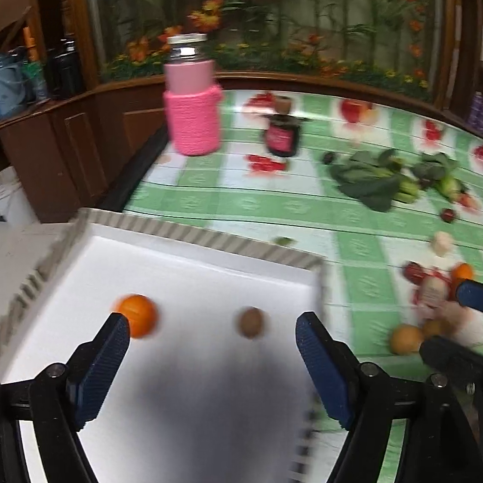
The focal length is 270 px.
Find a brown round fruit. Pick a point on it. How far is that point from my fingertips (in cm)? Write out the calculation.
Where the fingertips would meet: pixel (211, 314), depth: about 13.1 cm
Brown round fruit: pixel (252, 319), depth: about 18.4 cm
Forward = object depth - fingertip depth = 18.4 - 13.1 = 5.3 cm
Right of the fingertips: about 2.9 cm
Down from the fingertips: about 1.8 cm
Straight-line distance = sqrt(forward^2 + right^2 + down^2) = sqrt(5.3^2 + 2.9^2 + 1.8^2) = 6.3 cm
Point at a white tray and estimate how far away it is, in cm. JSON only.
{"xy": [202, 422], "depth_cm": 14.3}
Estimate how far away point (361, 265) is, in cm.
23.1
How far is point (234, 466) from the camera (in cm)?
12.1
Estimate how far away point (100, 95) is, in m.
1.05
